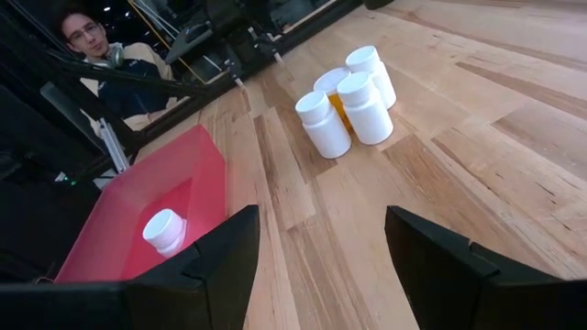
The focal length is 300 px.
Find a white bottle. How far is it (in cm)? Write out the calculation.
Location: (325, 128)
Opposite edges: (305, 95), (341, 154)
Size in pixels = sqrt((341 - 305)**2 + (154 - 95)**2) = 69 px
Actual size ~ 7.8 cm
Depth = focal length * actual size / size in pixels = 300 * 7.8 / 69 = 33.9 cm
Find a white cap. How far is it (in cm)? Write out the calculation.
Location: (363, 59)
Opposite edges: (346, 59), (380, 59)
Size in pixels = 380 - 346 = 34 px
Actual size ~ 3.7 cm
Depth = focal length * actual size / size in pixels = 300 * 3.7 / 34 = 32.6 cm
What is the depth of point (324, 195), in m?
0.309
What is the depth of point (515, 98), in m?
0.273
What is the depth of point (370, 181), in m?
0.291
